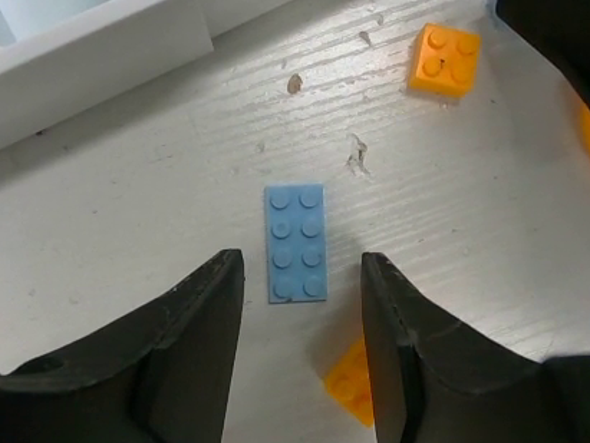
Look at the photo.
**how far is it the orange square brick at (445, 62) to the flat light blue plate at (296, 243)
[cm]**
About 6.4 centimetres.

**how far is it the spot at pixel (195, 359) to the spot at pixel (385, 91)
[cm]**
About 9.4 centimetres.

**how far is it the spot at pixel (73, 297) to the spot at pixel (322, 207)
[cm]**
About 7.1 centimetres.

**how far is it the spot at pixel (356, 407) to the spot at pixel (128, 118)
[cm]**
About 9.9 centimetres.

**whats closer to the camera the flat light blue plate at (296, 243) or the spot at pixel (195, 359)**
The spot at pixel (195, 359).

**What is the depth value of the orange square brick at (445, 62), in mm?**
About 148 millimetres.

